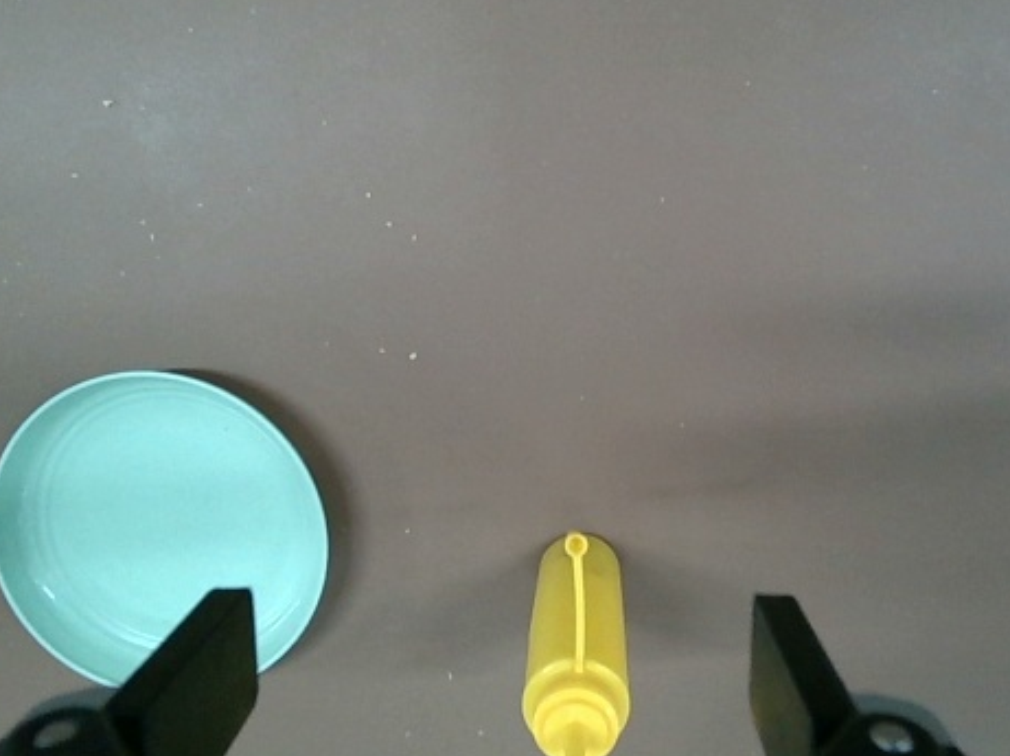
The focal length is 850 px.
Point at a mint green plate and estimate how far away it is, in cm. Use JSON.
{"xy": [147, 491], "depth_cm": 50.3}
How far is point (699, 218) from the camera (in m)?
0.478
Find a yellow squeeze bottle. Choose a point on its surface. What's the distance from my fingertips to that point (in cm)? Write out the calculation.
Where the fingertips would meet: pixel (512, 612), depth ≈ 16.4 cm
Yellow squeeze bottle: pixel (575, 678), depth ≈ 37.8 cm
Ahead = object depth − fingertip depth = 37.8 − 16.4 = 21.4 cm
Right of the fingertips ≈ 1.4 cm
Down from the fingertips ≈ 10.8 cm
Total distance = √(ahead² + right² + down²) = √(21.4² + 1.4² + 10.8²) = 24.0 cm
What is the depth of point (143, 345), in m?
0.497
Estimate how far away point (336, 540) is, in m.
0.512
